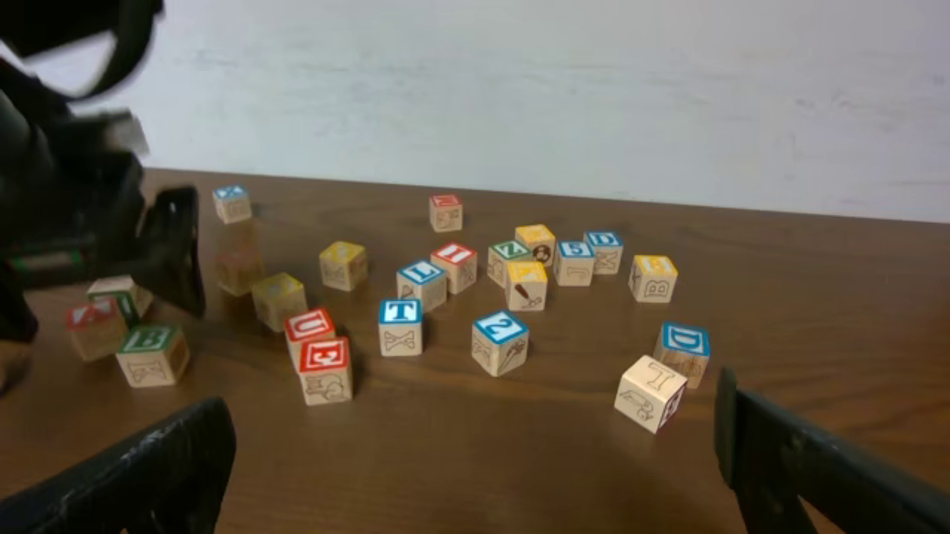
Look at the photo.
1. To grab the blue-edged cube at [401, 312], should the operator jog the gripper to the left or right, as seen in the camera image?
Left
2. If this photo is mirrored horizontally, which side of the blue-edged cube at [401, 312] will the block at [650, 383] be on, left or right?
Left
